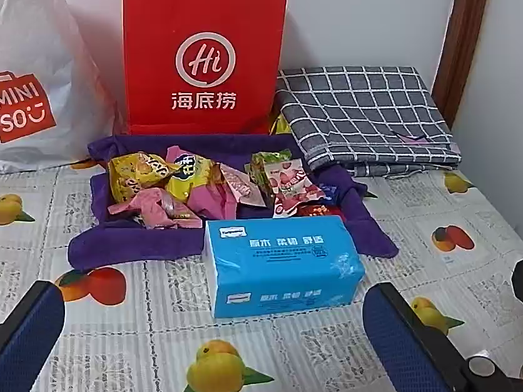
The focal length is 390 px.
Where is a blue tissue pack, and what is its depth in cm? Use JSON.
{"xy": [263, 264], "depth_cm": 35.7}
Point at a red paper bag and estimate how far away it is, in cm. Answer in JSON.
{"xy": [201, 36], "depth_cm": 50.1}
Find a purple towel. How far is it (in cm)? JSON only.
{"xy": [117, 239], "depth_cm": 40.6}
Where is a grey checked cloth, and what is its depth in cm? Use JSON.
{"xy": [375, 120], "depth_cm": 63.8}
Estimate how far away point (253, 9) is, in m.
0.492
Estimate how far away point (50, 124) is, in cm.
49.5
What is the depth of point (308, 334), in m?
0.358
